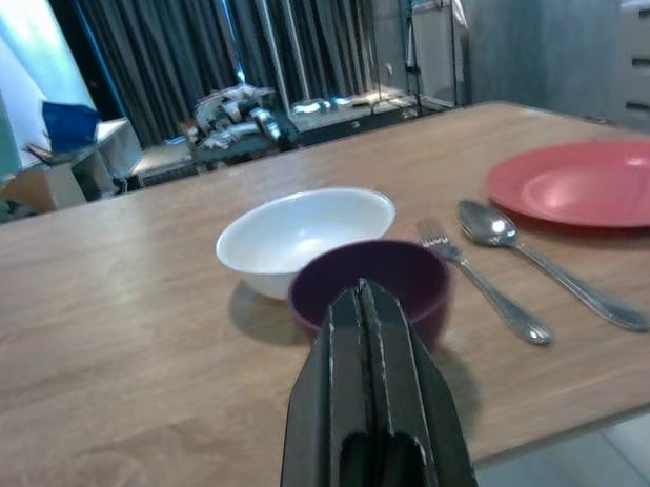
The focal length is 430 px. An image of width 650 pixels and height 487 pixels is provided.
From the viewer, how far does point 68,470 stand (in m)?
0.26

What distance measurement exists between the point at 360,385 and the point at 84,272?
524mm

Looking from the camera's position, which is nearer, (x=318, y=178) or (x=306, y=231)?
(x=306, y=231)

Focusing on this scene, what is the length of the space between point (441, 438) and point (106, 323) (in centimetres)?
39.9

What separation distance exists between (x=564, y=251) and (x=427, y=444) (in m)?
0.33

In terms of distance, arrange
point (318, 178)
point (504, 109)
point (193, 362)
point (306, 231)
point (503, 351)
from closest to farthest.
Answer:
1. point (503, 351)
2. point (193, 362)
3. point (306, 231)
4. point (318, 178)
5. point (504, 109)

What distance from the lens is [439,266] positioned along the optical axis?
26.3 cm

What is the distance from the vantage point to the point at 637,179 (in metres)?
0.42

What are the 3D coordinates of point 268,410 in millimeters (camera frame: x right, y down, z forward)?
(-35, 104, 266)

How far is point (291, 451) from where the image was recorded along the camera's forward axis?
0.230 feet

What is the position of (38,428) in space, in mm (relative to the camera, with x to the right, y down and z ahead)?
(-198, 128, 294)

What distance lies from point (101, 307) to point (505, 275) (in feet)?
1.24

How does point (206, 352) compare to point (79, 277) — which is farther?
point (79, 277)

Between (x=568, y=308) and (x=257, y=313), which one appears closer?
(x=568, y=308)

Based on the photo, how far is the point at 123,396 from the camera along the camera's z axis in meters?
0.31

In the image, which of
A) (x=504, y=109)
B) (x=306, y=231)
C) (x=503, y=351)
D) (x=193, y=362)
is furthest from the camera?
(x=504, y=109)

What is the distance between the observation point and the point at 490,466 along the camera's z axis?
21.3cm

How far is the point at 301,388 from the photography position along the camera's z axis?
7.9 centimetres

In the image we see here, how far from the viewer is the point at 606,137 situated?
0.55m

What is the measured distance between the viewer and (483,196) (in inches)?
18.43

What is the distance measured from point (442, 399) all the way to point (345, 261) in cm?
21.8

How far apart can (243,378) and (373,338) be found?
0.773 feet

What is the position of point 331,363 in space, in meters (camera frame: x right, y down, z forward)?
(0.001, 0.022, 0.077)
